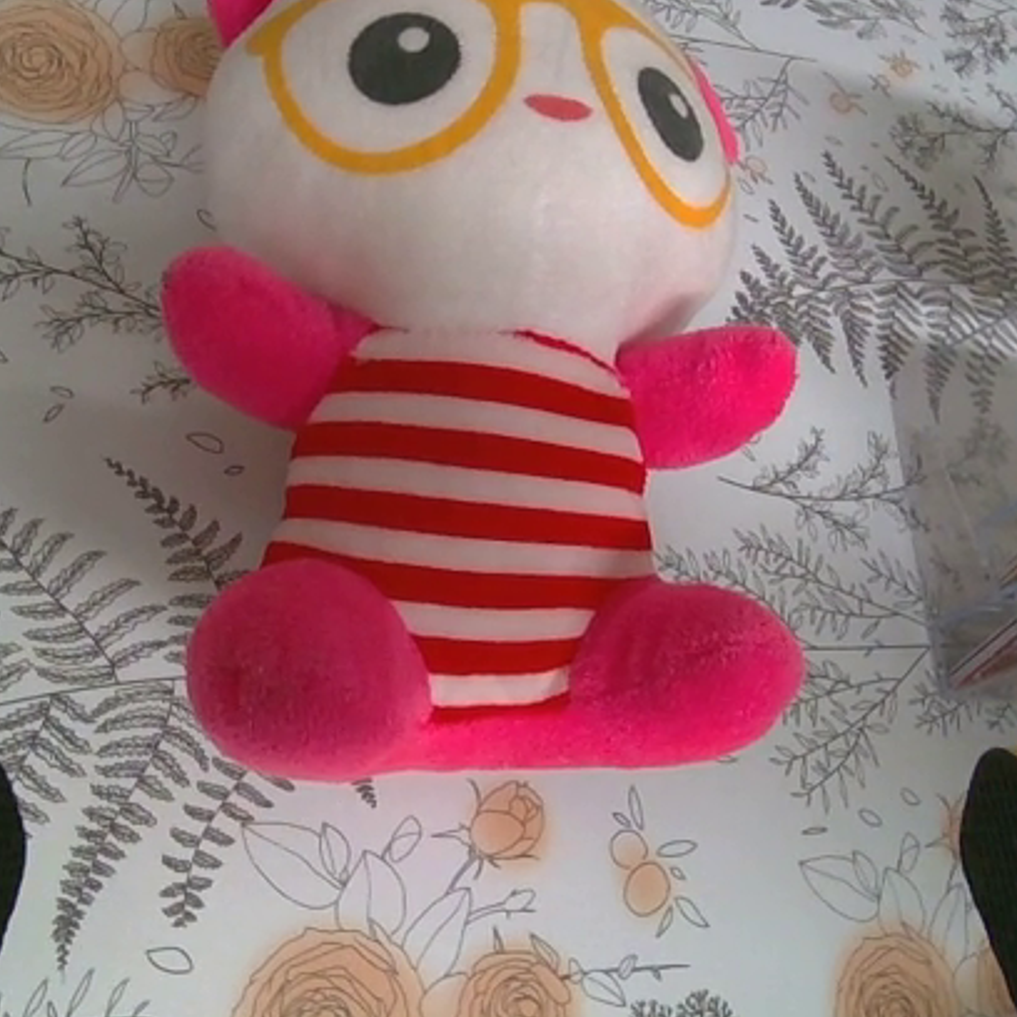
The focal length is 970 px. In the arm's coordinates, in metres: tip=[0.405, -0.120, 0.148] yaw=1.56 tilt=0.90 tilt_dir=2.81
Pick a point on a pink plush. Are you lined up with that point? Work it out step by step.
Pink plush: at (474, 417)
Going straight down, the gripper lands at: (260, 823)
Error right in the image ≈ 0.023 m
Error up in the image ≈ 0.069 m
Image right, in the arm's axes = (cos(yaw), sin(yaw)) = (cos(1.56), sin(1.56)) = (0.011, 1.000)
Image up, in the arm's axes = (-sin(yaw), cos(yaw)) = (-1.000, 0.011)
Move = error right × image right + error up × image up = 0.023 × (0.011, 1.000) + 0.069 × (-1.000, 0.011) = (-0.069, 0.024) m
New position = tip + move = (0.405, -0.120) + (-0.069, 0.024) = (0.336, -0.096) m
Distance to move = √((-0.069)² + 0.024²) = 0.073 m
Lined up (within 0.02 m)? 0.073 ≥ 0.02, so no
